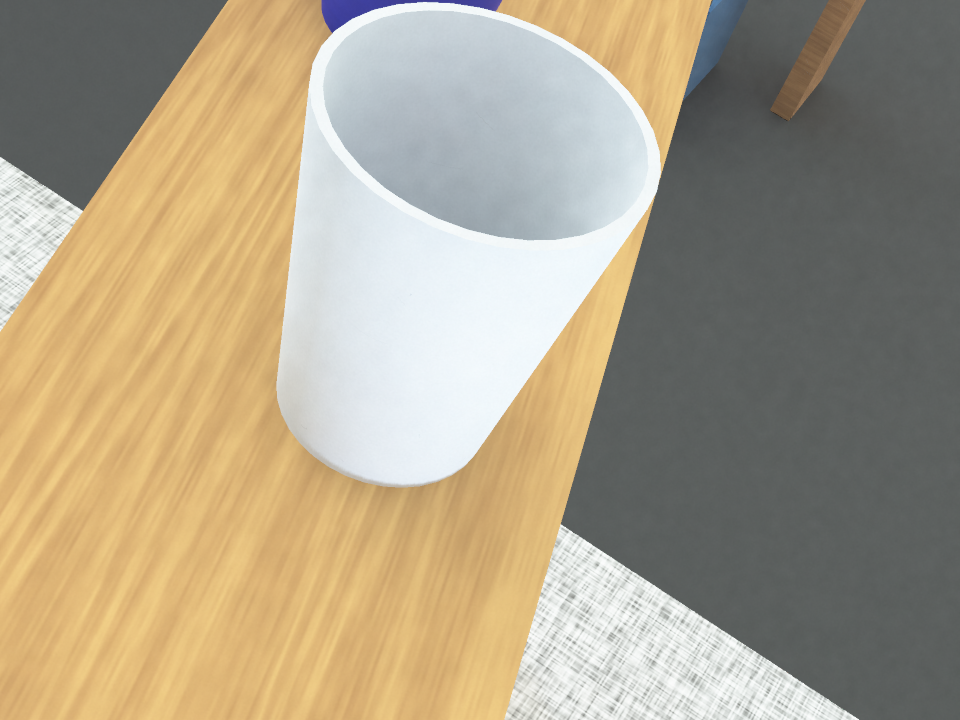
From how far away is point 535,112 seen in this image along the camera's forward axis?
0.410m

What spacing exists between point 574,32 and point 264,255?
0.562 ft

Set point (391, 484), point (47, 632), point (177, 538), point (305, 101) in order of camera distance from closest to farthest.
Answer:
1. point (47, 632)
2. point (177, 538)
3. point (391, 484)
4. point (305, 101)

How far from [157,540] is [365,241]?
3.69 inches

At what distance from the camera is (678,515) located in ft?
7.222

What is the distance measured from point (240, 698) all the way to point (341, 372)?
7.9 centimetres

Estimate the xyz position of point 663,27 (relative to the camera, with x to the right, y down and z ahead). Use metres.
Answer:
(0.066, -0.120, 0.600)

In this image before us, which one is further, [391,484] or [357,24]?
[391,484]

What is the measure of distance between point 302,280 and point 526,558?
0.094m

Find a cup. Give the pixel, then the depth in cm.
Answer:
(419, 287), 35.9 cm

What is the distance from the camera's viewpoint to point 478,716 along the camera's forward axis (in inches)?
15.26

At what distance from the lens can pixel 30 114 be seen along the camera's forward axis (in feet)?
7.716

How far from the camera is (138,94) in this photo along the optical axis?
244.4cm

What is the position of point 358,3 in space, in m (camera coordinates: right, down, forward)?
(-0.038, -0.112, 0.523)

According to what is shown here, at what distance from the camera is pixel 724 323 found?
247.9 cm

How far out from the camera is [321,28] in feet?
1.779

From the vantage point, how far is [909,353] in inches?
100.62

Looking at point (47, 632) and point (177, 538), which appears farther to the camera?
point (177, 538)
